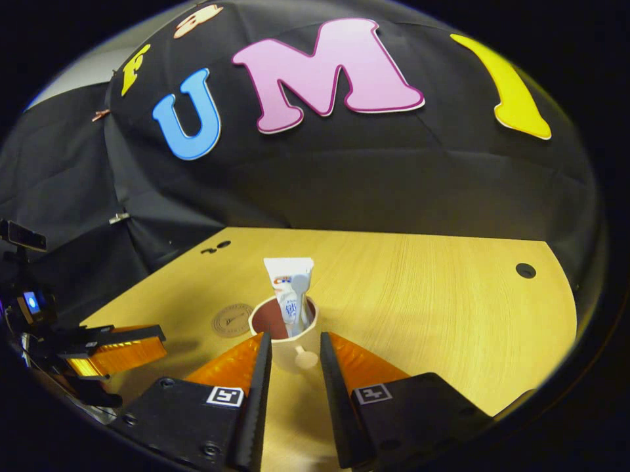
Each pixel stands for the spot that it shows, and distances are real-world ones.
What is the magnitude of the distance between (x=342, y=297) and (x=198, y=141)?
0.618 m

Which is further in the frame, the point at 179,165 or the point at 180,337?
the point at 179,165

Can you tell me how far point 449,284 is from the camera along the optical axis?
0.289 meters

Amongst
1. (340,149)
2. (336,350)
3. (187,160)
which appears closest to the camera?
(336,350)

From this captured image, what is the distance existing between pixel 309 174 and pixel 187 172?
0.461 m

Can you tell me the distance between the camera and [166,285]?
0.477 metres

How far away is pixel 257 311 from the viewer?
212 millimetres

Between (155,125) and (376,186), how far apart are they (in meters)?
0.775

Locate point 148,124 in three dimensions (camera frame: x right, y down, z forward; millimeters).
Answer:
(-606, -497, 498)

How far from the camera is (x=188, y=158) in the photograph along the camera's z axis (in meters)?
0.566

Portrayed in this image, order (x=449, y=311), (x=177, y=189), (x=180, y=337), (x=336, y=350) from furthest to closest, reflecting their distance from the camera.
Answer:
(x=177, y=189) > (x=180, y=337) > (x=449, y=311) > (x=336, y=350)

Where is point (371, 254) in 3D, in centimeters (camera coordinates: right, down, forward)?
(12.0, 4.3, 43.9)

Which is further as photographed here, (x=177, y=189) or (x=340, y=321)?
(x=177, y=189)

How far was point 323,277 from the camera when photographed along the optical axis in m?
0.398

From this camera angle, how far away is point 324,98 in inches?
13.08

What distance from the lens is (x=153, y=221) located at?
2.610 feet

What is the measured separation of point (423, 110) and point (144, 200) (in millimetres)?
1112

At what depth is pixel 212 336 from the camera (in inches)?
11.17

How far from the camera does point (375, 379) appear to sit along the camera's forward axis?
78 mm

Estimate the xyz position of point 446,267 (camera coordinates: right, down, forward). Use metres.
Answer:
(0.244, 0.062, 0.331)

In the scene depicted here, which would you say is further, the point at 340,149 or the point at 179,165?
the point at 179,165

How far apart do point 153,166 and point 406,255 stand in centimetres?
96.2

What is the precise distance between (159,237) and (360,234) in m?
0.949
